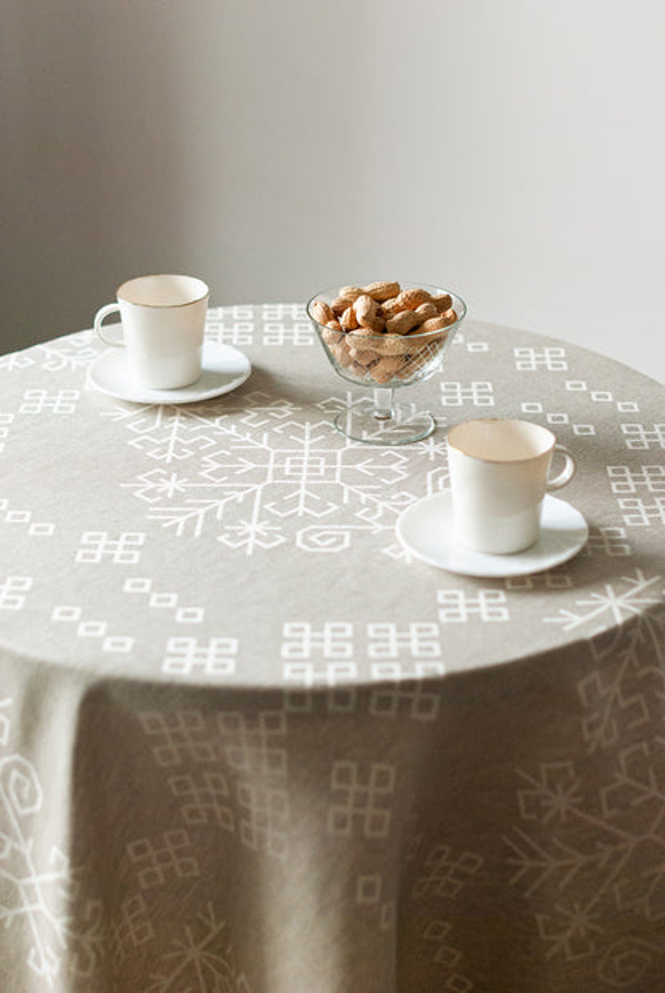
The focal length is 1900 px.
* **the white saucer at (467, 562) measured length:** 14cm
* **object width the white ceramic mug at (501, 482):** 9cm
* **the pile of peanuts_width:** 11cm
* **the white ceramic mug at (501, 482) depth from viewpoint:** 137cm
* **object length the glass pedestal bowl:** 13cm
